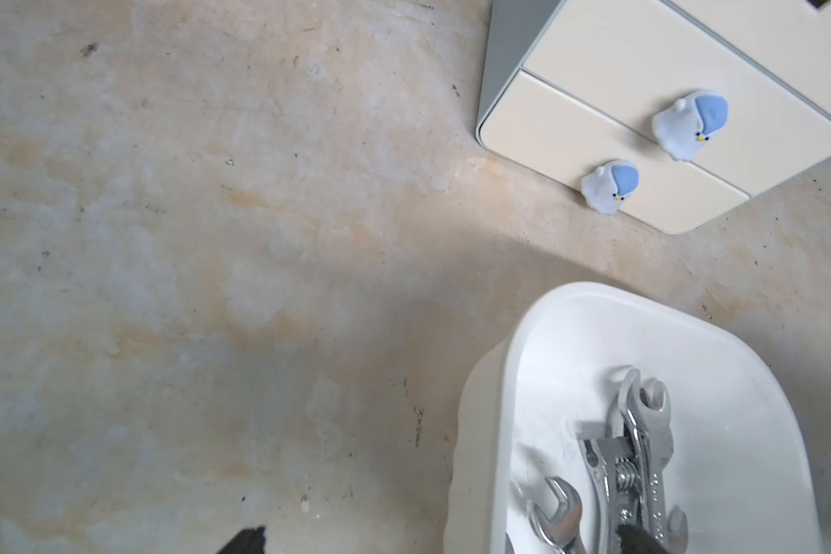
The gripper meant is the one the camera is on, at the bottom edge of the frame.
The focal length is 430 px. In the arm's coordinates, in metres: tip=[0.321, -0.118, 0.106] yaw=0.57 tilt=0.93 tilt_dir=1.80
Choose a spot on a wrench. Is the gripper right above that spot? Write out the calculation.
Wrench: pixel (556, 528)
Going straight down, the gripper lands at: (357, 524)
Gap right in the picture: about 0.079 m
Gap up in the picture: about -0.002 m
Picture right, in the arm's axes = (cos(yaw), sin(yaw)) = (cos(0.57), sin(0.57)) = (0.842, 0.540)
Picture up, in the arm's axes = (-sin(yaw), cos(yaw)) = (-0.540, 0.842)
Move = gap right * picture right + gap up * picture up = 0.079 * (0.842, 0.540) + (-0.002) * (-0.540, 0.842) = (0.068, 0.041) m
Target = tip + move = (0.321, -0.118) + (0.068, 0.041) = (0.389, -0.077) m
Length of the move = sqrt(0.068^2 + 0.041^2) = 0.079 m
Lined up (within 0.02 m)? 0.079 >= 0.02, so no
